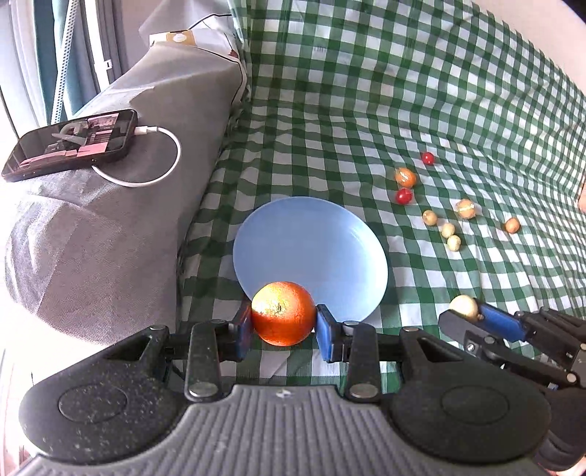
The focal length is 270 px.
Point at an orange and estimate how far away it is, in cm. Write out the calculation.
Position in the image: (282, 313)
Endpoints: (283, 281), (283, 346)
Apparent span = 346 - 281 = 65 px
Physical span ~ 3.3 cm
Depth = focal length * physical span / apparent span = 270 * 3.3 / 65 = 13.7 cm
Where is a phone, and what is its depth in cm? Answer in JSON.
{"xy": [72, 143], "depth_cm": 18.6}
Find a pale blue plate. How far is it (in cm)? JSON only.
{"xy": [312, 249], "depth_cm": 35.4}
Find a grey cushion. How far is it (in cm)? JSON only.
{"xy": [110, 227], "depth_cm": 18.5}
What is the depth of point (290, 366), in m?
0.269
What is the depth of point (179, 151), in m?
0.223
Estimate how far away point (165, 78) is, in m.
0.292
